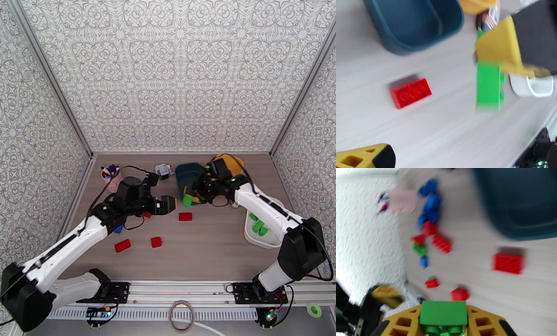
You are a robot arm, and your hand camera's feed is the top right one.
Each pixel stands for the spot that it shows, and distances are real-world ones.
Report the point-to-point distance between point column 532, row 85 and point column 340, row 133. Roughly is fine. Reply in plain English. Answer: Best guess: 54 centimeters.
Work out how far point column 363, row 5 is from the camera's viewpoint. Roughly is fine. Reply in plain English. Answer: Point column 363, row 5 sits about 29 centimeters away.
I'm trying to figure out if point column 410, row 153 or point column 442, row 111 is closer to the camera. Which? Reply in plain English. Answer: That's point column 410, row 153.
